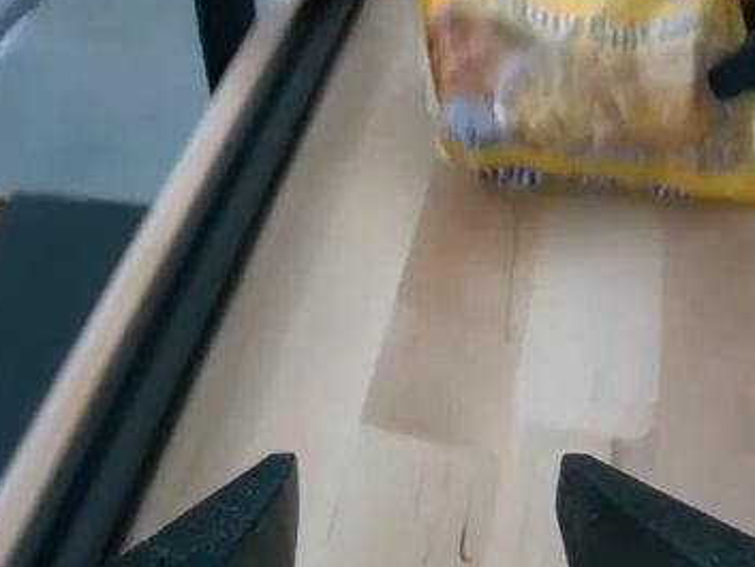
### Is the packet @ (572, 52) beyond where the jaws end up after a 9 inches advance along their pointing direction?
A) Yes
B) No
B) No

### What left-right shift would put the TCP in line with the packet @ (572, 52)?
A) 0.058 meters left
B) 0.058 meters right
B) 0.058 meters right

